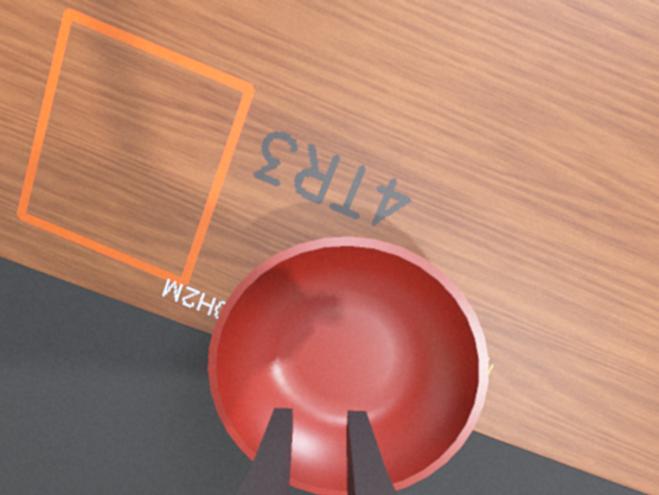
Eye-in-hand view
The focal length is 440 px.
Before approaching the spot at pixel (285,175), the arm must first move 2 cm left and 5 cm up.
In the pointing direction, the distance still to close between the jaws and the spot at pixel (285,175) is 7 cm.
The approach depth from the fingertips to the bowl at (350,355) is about 4 cm.
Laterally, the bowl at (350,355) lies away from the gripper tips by 1 cm right.
